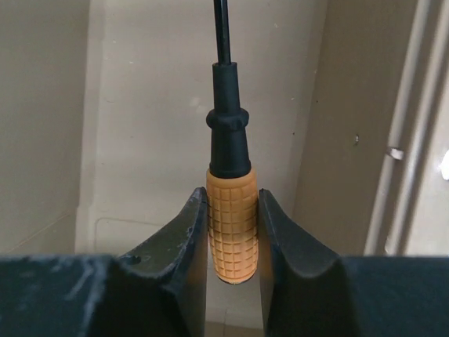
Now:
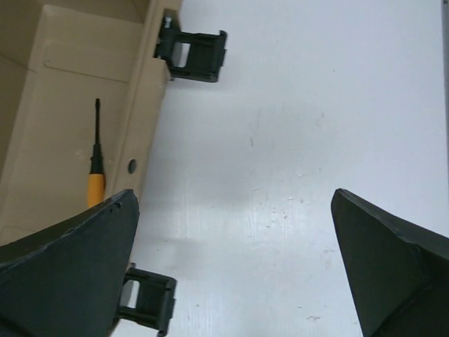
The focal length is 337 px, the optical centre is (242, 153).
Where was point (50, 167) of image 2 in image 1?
[154, 127]
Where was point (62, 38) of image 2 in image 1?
out of view
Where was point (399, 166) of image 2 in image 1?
out of view
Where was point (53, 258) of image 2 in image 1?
on the gripper
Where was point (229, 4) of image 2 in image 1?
out of view
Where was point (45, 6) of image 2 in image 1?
out of view
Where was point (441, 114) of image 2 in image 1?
out of view
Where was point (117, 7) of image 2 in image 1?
out of view
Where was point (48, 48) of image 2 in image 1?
out of view
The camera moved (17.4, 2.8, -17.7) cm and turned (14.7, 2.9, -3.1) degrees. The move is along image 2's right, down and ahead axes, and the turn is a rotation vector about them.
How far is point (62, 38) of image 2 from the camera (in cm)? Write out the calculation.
Same point in image 1: out of view, so can't triangulate
Depth by eye ≈ 47.6 cm
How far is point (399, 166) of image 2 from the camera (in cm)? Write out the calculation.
Same point in image 1: out of view, so can't triangulate
Depth by eye ≈ 49.1 cm
